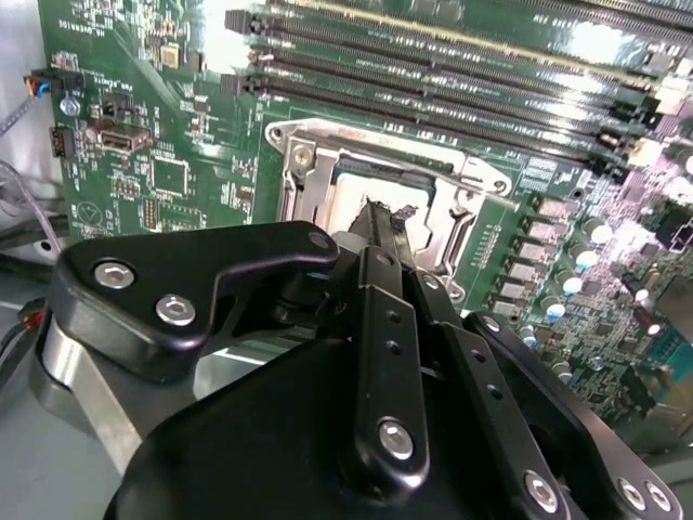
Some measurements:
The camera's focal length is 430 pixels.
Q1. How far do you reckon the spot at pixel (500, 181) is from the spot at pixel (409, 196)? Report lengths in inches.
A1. about 1.5 inches

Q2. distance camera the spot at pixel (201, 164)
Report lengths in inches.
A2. about 7.3 inches

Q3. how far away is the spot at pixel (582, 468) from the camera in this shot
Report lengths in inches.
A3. about 3.4 inches

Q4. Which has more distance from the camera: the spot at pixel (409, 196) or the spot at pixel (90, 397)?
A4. the spot at pixel (409, 196)

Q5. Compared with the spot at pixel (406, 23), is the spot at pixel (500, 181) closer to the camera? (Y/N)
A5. N

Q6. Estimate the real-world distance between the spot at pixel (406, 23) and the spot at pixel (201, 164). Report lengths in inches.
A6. about 3.9 inches

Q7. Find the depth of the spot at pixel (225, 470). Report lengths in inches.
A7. about 2.2 inches

